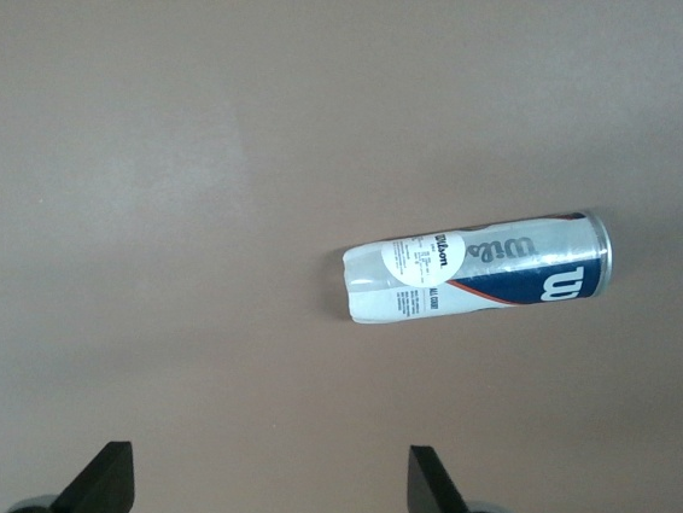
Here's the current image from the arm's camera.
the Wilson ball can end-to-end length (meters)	0.216
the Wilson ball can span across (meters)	0.071
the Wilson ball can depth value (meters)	0.387
